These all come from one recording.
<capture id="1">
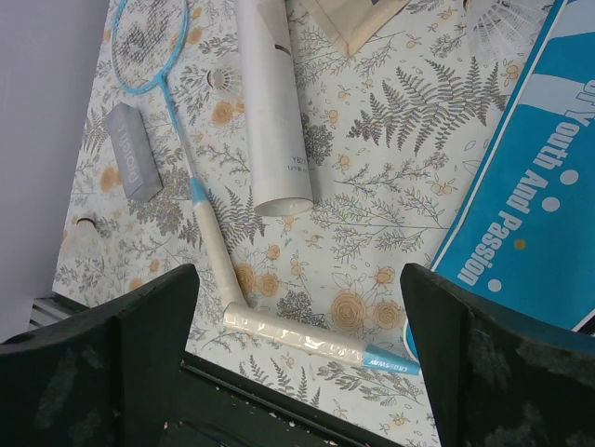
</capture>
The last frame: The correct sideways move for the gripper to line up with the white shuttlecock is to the right.
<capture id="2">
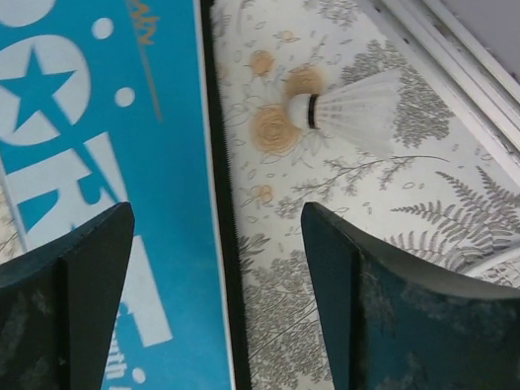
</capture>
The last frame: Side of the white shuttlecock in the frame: right.
